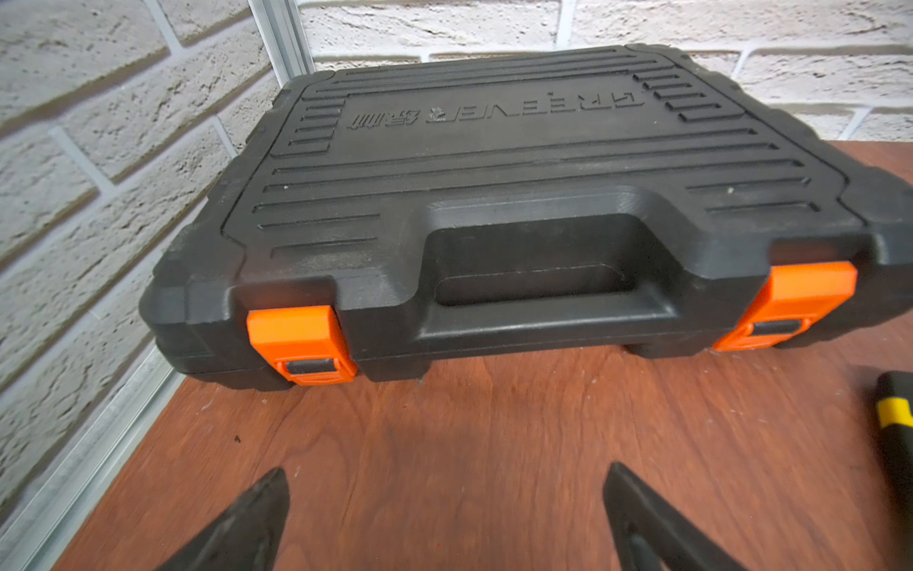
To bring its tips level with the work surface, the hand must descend 6.8 centimeters.
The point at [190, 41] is 11.6 centimeters above the work surface.
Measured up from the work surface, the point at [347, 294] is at 7.7 centimeters.
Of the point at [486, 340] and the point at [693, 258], the point at [486, 340] is lower.
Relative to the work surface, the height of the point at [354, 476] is 0.0 centimeters.
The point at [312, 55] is 7.2 centimeters above the work surface.
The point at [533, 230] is 6.7 centimeters above the work surface.
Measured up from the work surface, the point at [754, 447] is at 0.0 centimeters.
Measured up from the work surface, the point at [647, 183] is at 8.0 centimeters.
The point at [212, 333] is 6.6 centimeters above the work surface.
